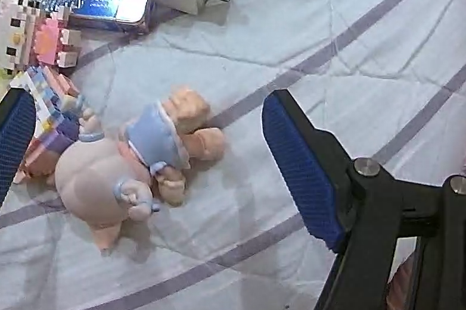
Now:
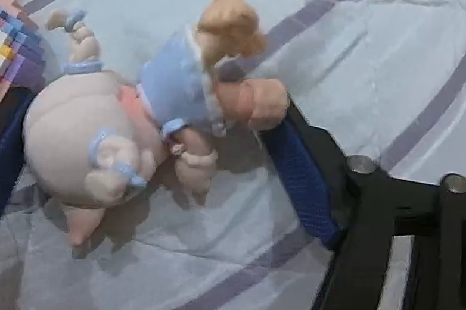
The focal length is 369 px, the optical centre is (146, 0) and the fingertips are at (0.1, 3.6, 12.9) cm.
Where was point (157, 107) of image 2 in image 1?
[145, 155]
